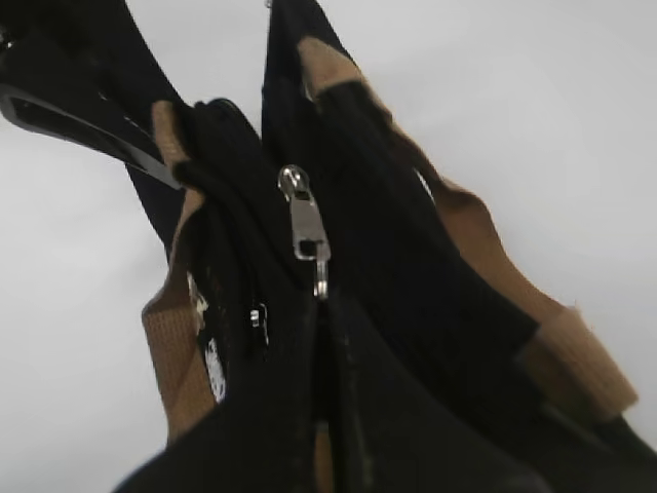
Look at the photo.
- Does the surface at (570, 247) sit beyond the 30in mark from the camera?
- No
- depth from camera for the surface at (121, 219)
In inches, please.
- The camera is separated from the surface at (121, 219) by 14.2in.
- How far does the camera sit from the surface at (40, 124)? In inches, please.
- The surface at (40, 124) appears at a camera distance of 7.9in.
